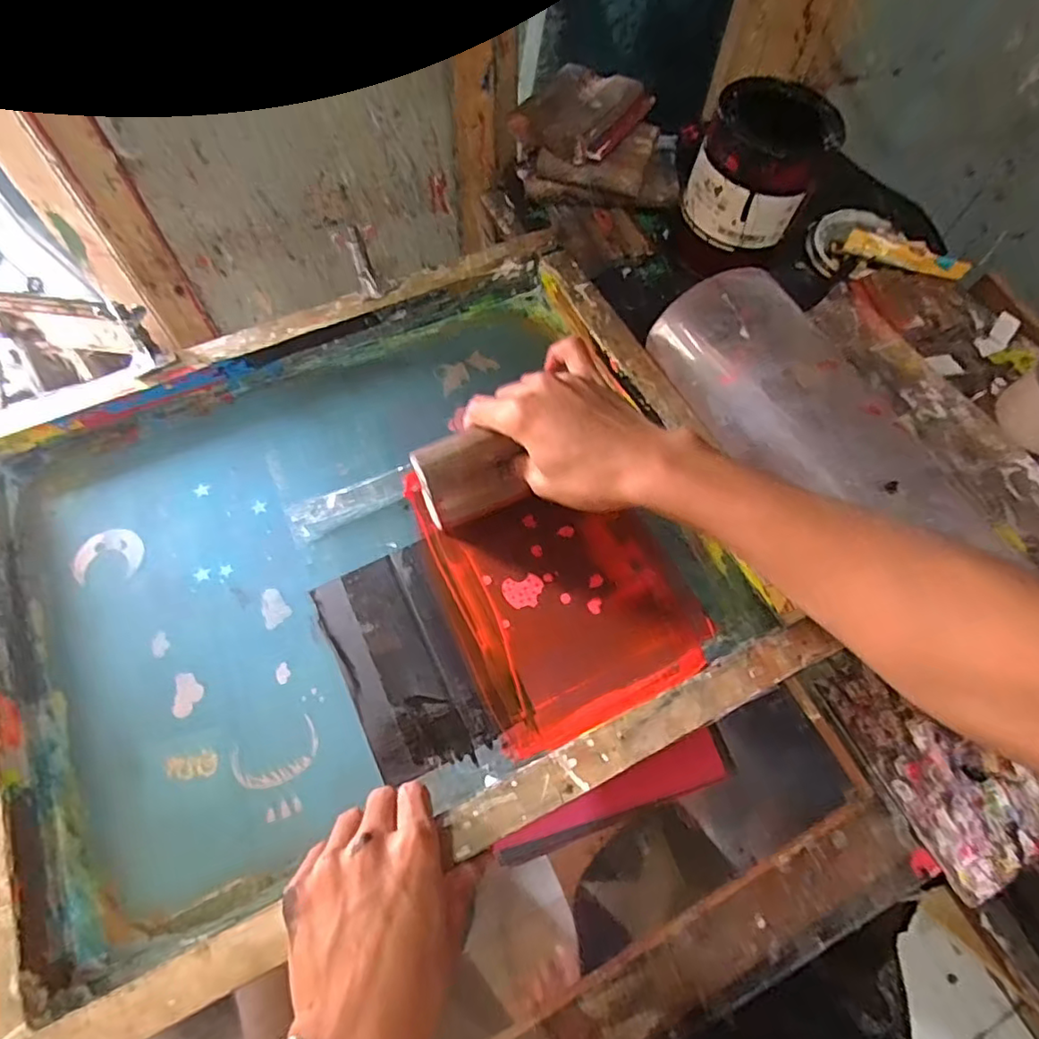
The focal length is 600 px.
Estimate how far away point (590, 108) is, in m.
0.564
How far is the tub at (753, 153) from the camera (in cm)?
53.5
